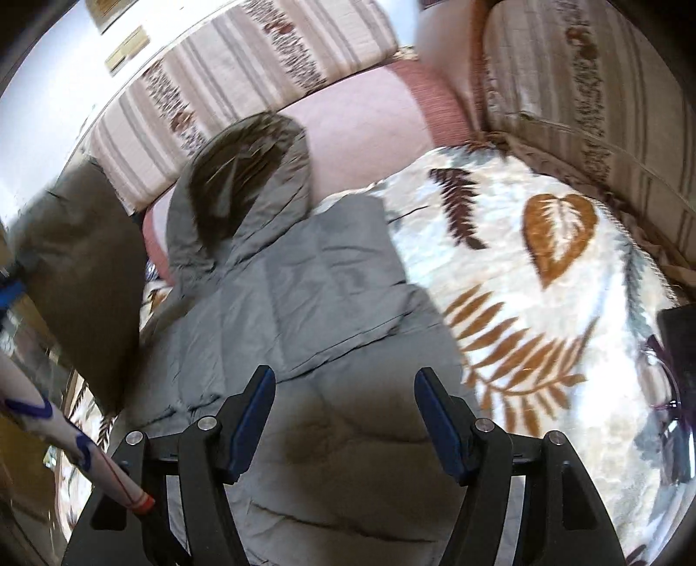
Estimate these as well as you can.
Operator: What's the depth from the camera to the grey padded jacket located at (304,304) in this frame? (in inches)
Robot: 9.9 inches, roughly.
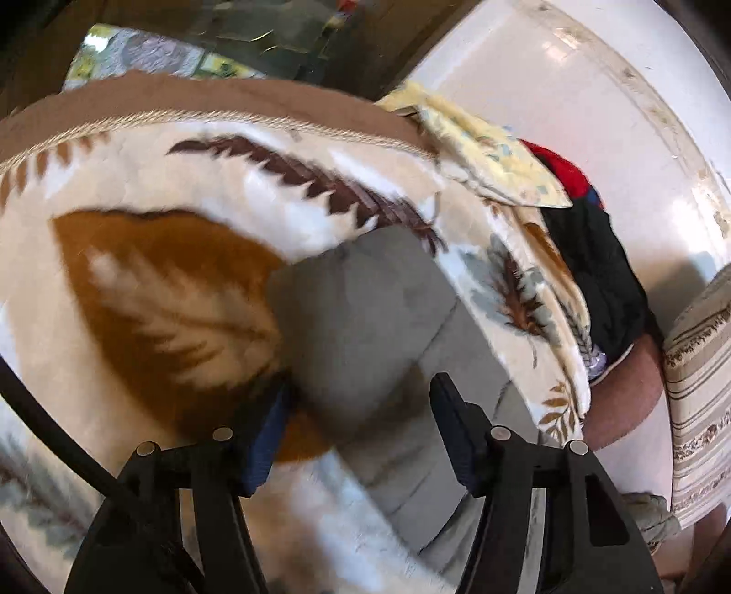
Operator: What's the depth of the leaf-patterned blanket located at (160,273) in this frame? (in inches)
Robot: 4.0 inches, roughly.
